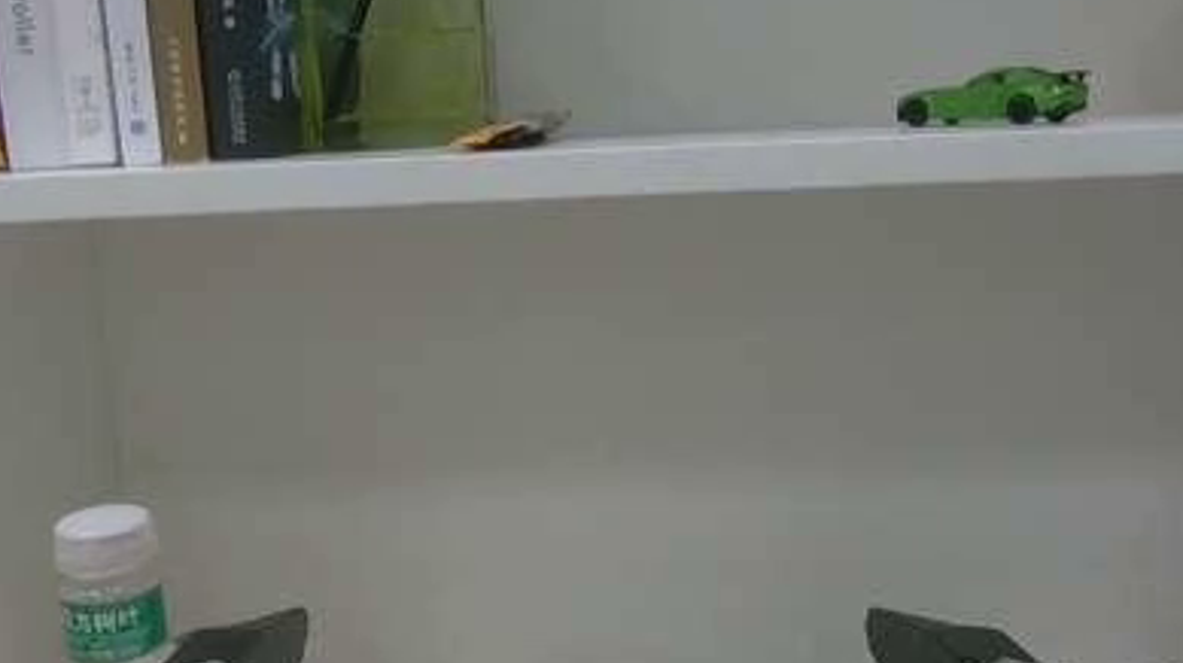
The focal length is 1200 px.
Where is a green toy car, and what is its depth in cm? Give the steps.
Position in the image: (995, 95)
Edge pixels: (898, 102), (1089, 91)
Size in pixels = sqrt((1089 - 898)**2 + (102 - 91)**2) = 191 px
Physical size ~ 8.1 cm
Depth = focal length * physical size / size in pixels = 1200 * 8.1 / 191 = 50.9 cm
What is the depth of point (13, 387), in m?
0.613
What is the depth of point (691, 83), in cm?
68.1
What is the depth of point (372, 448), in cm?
73.5
